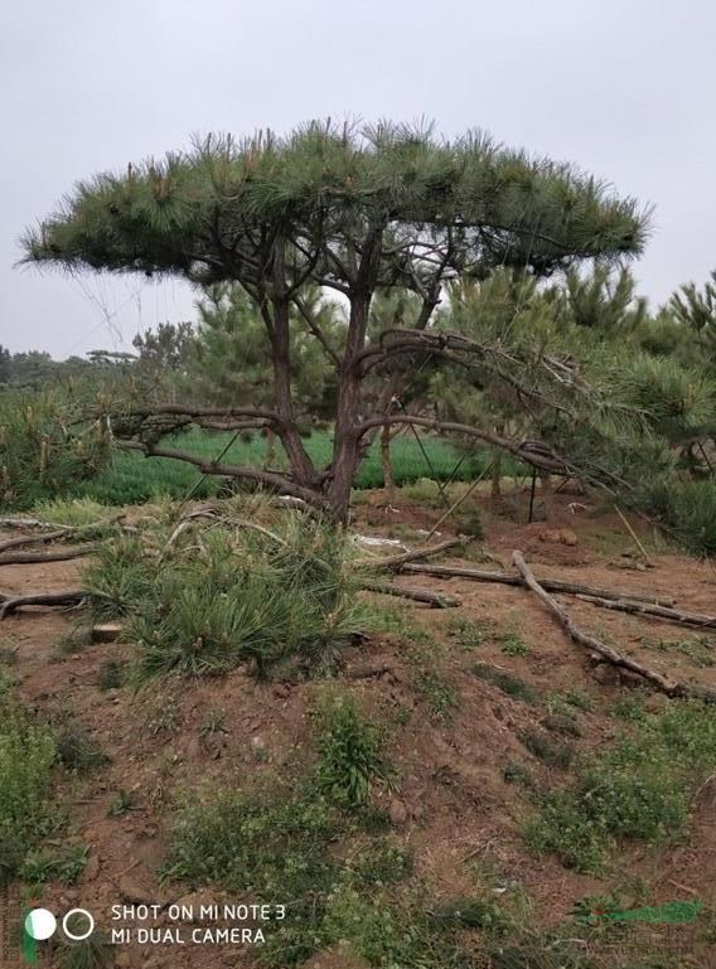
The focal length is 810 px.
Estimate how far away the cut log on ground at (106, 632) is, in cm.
411.7
